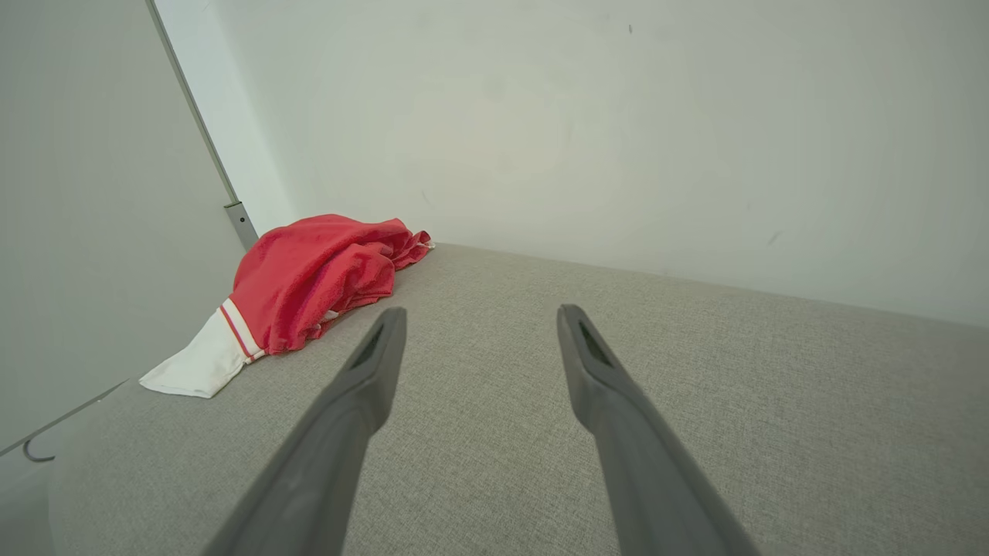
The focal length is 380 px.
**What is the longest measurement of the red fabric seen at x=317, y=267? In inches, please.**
Probably 8.2 in.

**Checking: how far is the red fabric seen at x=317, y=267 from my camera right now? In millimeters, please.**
Roughly 395 mm.

